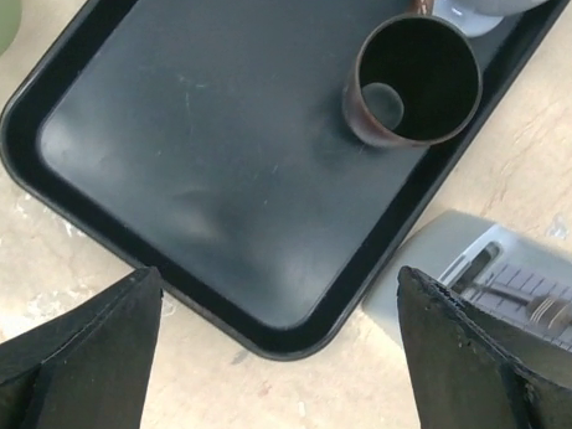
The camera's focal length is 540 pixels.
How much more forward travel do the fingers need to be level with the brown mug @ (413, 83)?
Something like 0.203 metres.

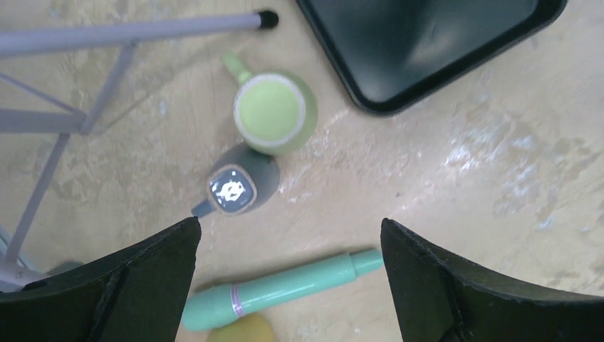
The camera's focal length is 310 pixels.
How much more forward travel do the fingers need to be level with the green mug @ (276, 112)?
Something like 0.115 metres.

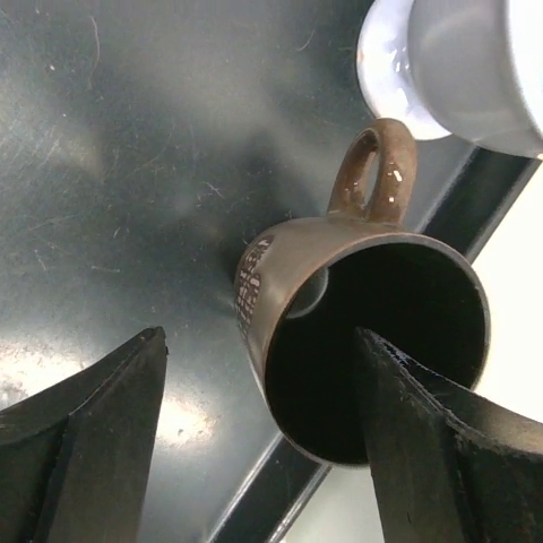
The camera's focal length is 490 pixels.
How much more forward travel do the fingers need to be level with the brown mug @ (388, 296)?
Something like 0.032 metres.

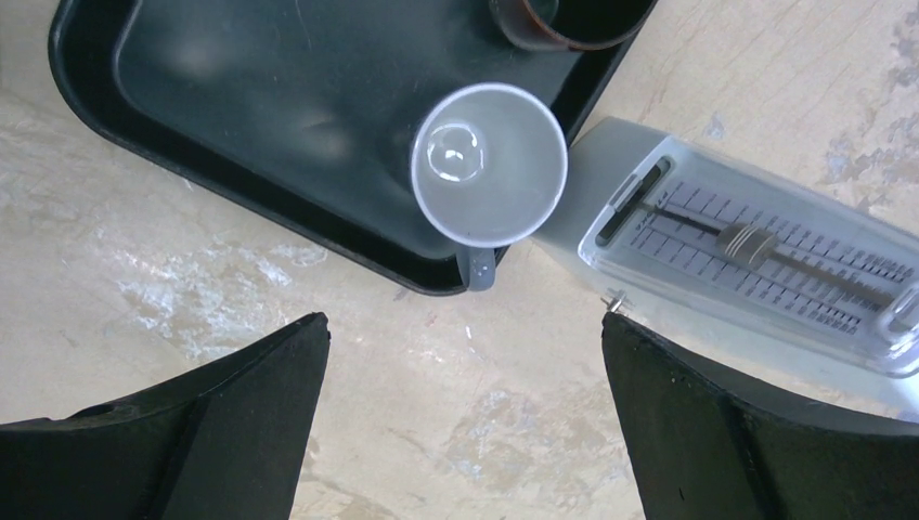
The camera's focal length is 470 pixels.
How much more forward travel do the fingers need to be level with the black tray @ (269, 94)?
Something like 0.157 metres.

